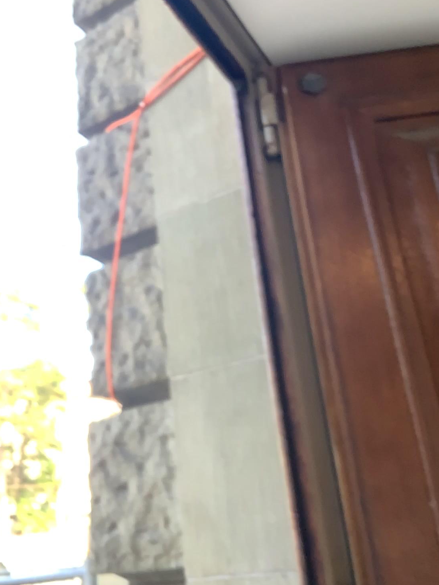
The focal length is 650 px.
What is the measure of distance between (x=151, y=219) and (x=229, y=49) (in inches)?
24.5

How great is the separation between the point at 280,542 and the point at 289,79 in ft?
3.72

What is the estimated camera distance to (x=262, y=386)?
5.41ft

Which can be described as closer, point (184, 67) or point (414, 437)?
point (414, 437)

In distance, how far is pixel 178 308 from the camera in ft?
6.05

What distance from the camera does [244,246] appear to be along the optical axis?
175 cm

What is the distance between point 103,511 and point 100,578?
189mm

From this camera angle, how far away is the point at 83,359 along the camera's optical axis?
6.90ft

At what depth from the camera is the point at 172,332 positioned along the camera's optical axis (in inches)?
72.3

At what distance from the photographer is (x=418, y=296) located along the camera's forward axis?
1420 millimetres

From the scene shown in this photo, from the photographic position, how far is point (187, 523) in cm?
167

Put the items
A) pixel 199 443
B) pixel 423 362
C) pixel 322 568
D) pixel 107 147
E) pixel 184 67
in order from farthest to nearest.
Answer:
1. pixel 107 147
2. pixel 184 67
3. pixel 199 443
4. pixel 423 362
5. pixel 322 568

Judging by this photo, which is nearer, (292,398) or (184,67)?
(292,398)

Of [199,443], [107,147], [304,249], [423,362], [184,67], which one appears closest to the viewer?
[423,362]

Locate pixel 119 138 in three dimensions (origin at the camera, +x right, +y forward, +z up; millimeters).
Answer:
(-350, 2238, 535)

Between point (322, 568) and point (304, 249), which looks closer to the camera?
point (322, 568)

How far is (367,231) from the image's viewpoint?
148 cm

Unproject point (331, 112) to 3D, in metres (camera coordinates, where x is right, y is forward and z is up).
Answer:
(0.27, 1.59, 0.44)

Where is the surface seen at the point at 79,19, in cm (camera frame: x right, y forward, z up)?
(-55, 254, 109)

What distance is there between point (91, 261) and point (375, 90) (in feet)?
3.53

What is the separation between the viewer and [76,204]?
2.29 metres

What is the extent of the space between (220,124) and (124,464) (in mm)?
1042

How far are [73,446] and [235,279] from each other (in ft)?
2.60
